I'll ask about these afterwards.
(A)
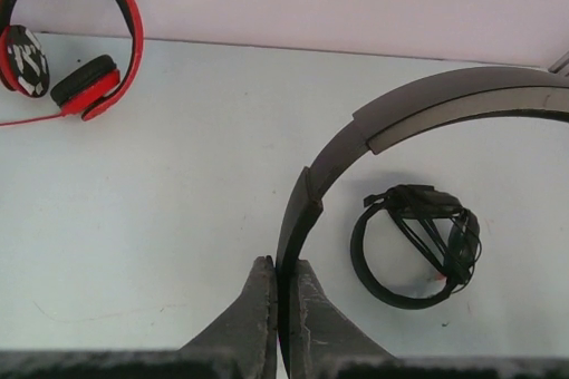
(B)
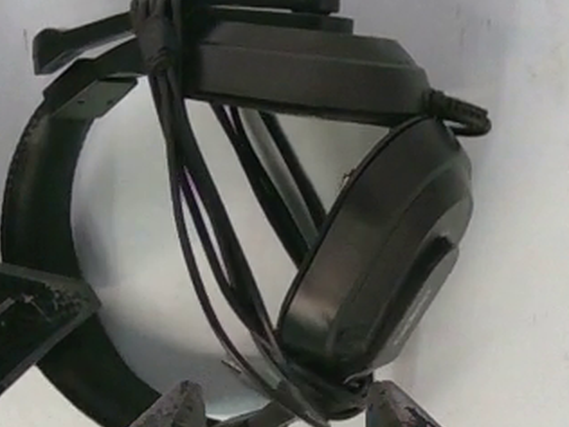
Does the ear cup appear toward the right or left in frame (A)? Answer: Left
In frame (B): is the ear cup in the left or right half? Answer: Right
